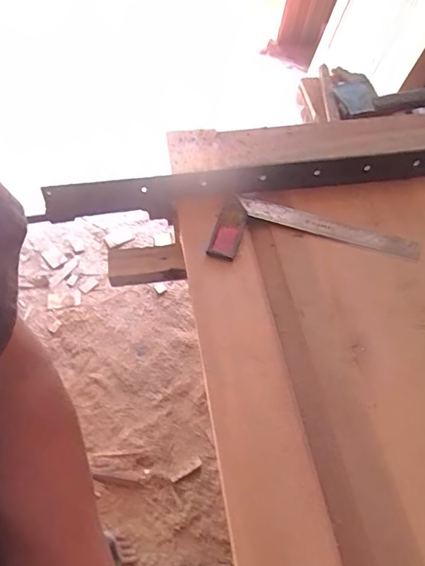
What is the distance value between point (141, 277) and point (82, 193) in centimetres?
15.7

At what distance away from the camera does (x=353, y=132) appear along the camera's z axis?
811mm

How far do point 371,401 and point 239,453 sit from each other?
0.574ft

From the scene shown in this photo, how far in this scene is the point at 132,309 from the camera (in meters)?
1.52

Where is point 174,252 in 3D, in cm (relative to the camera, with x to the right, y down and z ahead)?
(-6.0, -4.9, 70.9)

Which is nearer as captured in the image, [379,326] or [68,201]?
[379,326]

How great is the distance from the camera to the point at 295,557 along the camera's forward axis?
455mm

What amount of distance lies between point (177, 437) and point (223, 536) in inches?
11.17

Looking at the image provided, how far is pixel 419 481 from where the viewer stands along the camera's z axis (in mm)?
498

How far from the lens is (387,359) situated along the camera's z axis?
0.57m

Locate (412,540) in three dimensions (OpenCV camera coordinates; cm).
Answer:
(20.7, 26.6, 46.6)

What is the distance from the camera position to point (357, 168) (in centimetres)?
73.0

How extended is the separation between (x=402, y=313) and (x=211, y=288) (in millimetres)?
257

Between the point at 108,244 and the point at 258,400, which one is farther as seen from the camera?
the point at 108,244

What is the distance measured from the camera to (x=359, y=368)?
1.876 feet

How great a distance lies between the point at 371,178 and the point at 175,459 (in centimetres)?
93.1

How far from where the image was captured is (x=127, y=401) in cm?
135.8

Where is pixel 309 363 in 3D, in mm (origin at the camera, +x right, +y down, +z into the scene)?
(123, 102, 570)

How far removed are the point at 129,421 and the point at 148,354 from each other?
8.39 inches

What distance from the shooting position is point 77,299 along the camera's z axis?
1524 mm

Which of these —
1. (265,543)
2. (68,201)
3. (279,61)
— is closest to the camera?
(265,543)

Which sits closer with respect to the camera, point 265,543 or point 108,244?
point 265,543

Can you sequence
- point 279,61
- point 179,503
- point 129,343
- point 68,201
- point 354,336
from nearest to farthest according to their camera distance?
point 354,336
point 68,201
point 179,503
point 129,343
point 279,61
